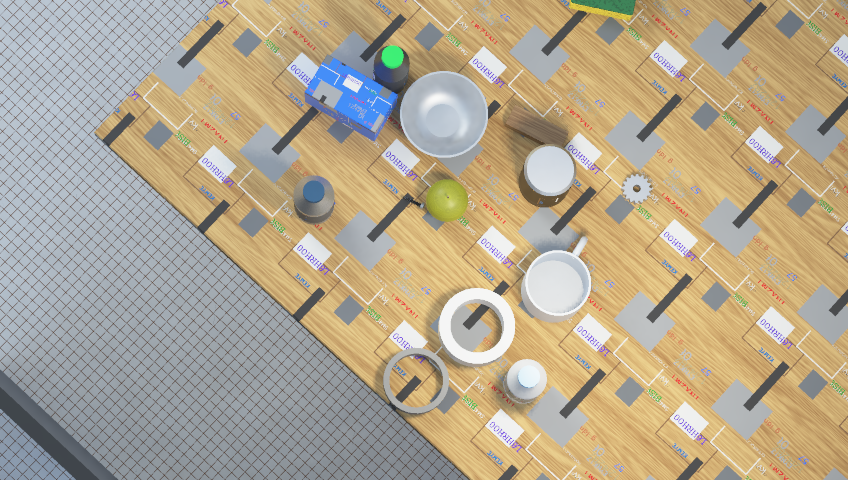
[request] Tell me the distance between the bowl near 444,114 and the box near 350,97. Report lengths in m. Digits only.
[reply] 0.15
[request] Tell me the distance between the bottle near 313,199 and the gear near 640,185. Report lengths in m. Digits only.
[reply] 0.48
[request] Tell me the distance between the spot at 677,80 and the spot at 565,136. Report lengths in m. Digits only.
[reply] 0.19
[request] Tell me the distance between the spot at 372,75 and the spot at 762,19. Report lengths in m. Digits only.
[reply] 0.57
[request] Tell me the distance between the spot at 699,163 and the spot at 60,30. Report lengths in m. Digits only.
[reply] 1.41
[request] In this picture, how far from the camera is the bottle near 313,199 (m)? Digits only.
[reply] 3.63
